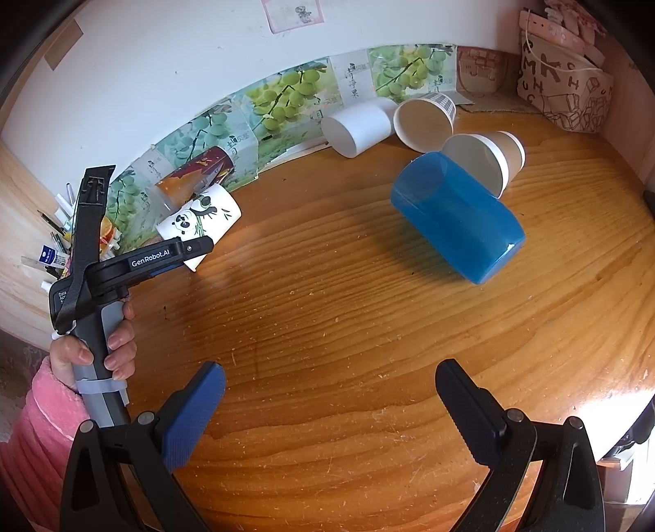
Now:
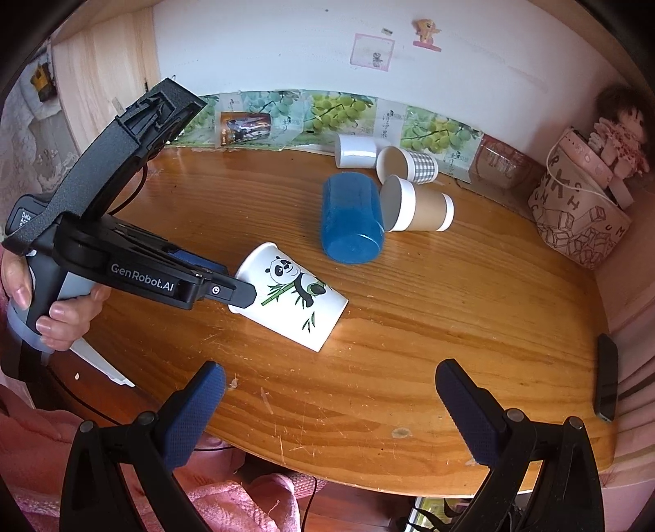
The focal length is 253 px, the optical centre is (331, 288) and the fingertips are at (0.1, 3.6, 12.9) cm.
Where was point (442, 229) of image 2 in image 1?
[519, 170]
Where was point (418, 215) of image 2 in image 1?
[509, 167]
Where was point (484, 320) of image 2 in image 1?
[598, 247]
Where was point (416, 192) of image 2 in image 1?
[494, 142]
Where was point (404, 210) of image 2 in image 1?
[503, 169]
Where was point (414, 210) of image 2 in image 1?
[506, 164]
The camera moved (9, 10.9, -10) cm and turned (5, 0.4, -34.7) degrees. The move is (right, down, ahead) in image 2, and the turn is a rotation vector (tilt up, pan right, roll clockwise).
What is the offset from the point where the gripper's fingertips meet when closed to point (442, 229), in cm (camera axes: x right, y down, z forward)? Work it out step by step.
In image 1: (519, 170)
Lens distortion: too large to triangulate
Estimated depth ≈ 30.5 cm
Right of the camera ≈ 14.7 cm
Down from the camera ≈ -7.8 cm
Offset = (right, down, depth) - fingertips = (14.7, -7.8, 30.5) - (0.1, 3.6, 12.9) = (14.6, -11.4, 17.6) cm
Would closing now pinch that exact spot? no
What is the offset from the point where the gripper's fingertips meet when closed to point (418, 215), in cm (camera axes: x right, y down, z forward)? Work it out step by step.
In image 1: (509, 167)
Lens distortion: too large to triangulate
Estimated depth ≈ 27.6 cm
Right of the camera ≈ 10.3 cm
Down from the camera ≈ -8.6 cm
Offset = (right, down, depth) - fingertips = (10.3, -8.6, 27.6) - (0.1, 3.6, 12.9) = (10.2, -12.2, 14.7) cm
Would closing now pinch that exact spot? no
